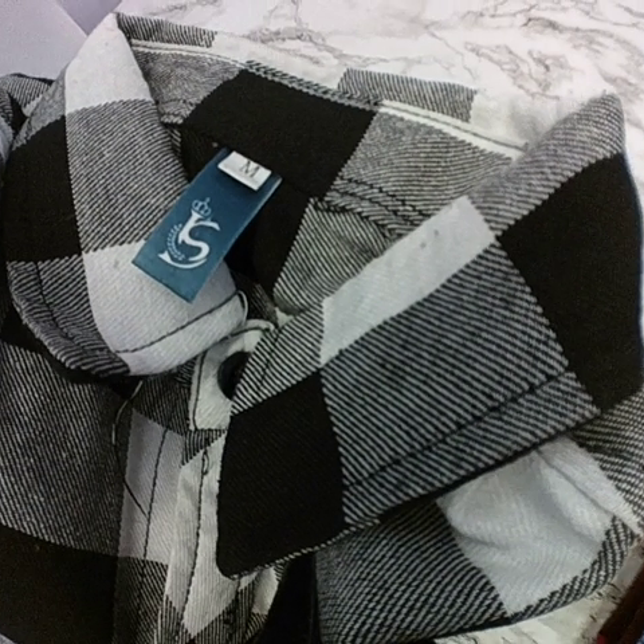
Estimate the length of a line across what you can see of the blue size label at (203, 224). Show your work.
Real span ≈ 3.8 cm
Endpoints: (160, 283), (250, 160)
Apparent span = √((250 − 160)² + (283 − 160)²) = 152 px
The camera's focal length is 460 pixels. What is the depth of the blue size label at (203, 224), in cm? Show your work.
Depth = focal length × real span / apparent span = 460 × 3.8 / 152 = 11.5 cm
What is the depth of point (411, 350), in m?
0.073
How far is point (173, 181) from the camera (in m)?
0.115
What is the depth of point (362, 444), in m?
0.074
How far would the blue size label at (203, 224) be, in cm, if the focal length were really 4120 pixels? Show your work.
Depth = focal length × real span / apparent span = 4120 × 3.8 / 152 = 103.0 cm
